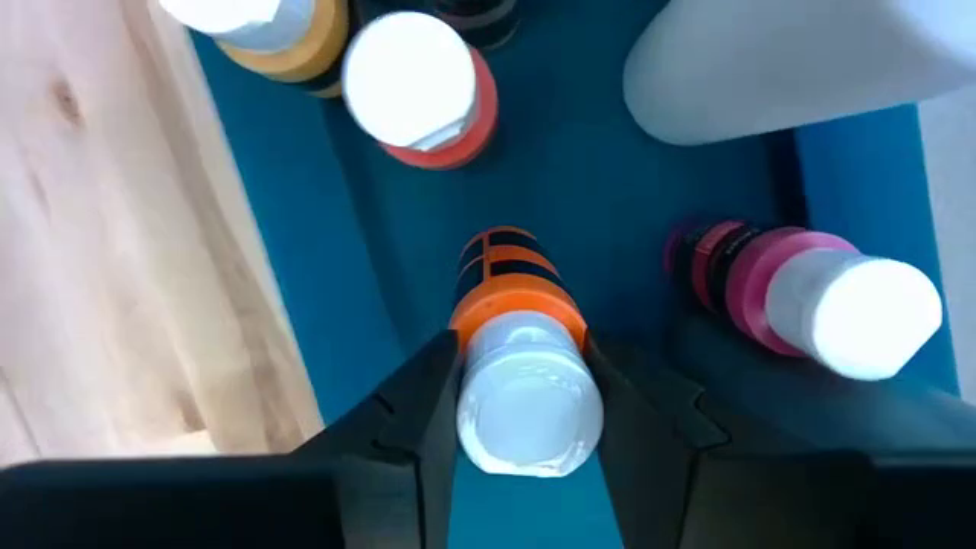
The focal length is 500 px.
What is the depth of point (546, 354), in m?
0.087
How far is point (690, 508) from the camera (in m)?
0.060
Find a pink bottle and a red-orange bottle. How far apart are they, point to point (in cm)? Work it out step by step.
Pink bottle: at (807, 290), depth: about 10.9 cm
Red-orange bottle: at (415, 89), depth: about 10.1 cm
Difference in the image plane: about 9.5 cm
Depth difference = 10.9 - 10.1 = 0.8 cm
Distance = sqrt(difference in the image plane^2 + depth difference^2) = sqrt(9.5^2 + 0.8^2) = 9.5 cm
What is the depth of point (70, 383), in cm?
23.0
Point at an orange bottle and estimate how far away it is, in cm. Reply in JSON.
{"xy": [516, 354], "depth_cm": 8.7}
